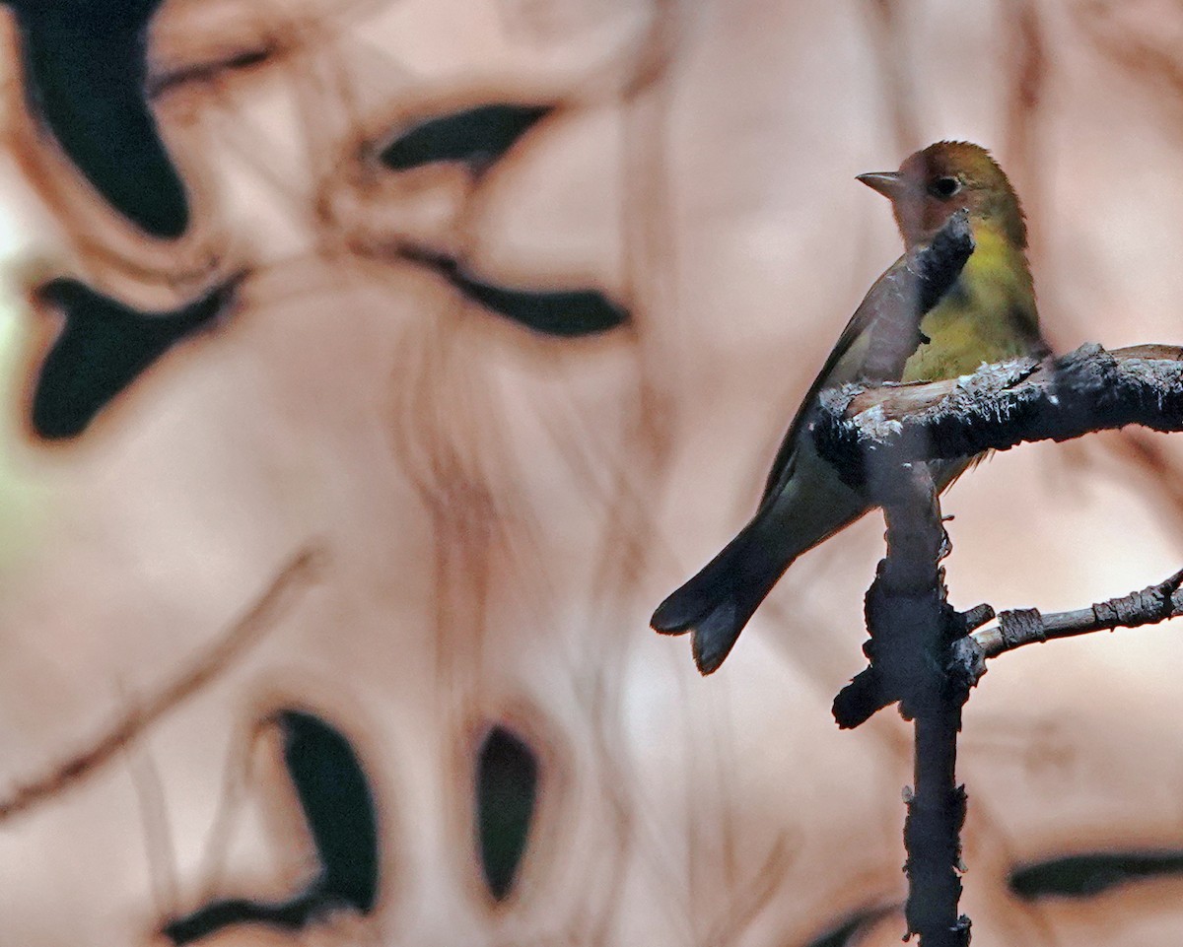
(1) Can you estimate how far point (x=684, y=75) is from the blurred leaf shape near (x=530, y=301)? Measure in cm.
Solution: ~9.0 centimeters
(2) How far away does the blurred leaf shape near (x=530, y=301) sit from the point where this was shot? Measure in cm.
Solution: The depth is 61.3 centimeters.
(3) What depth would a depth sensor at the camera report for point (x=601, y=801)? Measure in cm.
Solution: That's 58.0 centimeters.
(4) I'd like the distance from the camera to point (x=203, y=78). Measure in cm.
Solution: Roughly 61.0 centimeters.
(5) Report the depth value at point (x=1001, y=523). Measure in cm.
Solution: Its depth is about 59.1 centimeters.
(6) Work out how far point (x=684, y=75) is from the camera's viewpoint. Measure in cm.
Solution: Looks like 62.3 centimeters.
